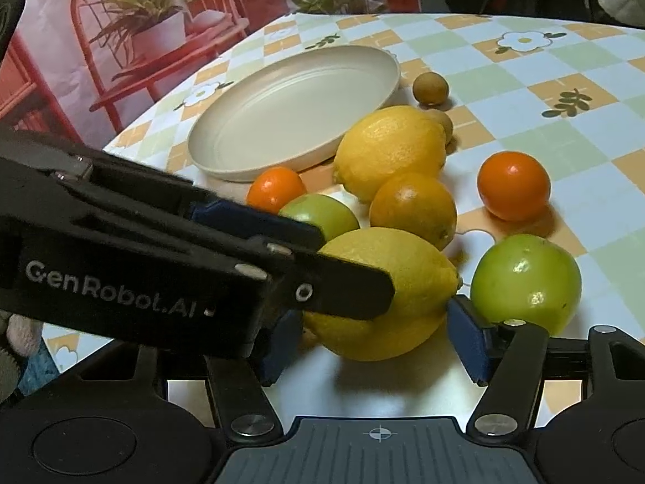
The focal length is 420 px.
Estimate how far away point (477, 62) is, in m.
0.36
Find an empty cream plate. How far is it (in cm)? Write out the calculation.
Position in the image: (295, 108)
Edge pixels: (194, 164), (397, 62)
Size in pixels = √((397 - 194)² + (164 - 62)²) = 227 px
True size ≈ 19.1 cm
Distance from the camera = focal length × true size / size in pixels = 420 × 19.1 / 227 = 35.3 cm
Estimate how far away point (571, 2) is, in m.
0.92
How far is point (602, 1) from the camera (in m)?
0.64
